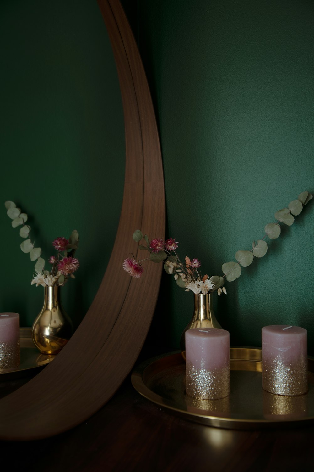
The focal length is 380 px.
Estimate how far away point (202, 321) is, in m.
0.773
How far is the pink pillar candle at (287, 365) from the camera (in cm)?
63.0
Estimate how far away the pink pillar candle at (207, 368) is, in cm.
62.9
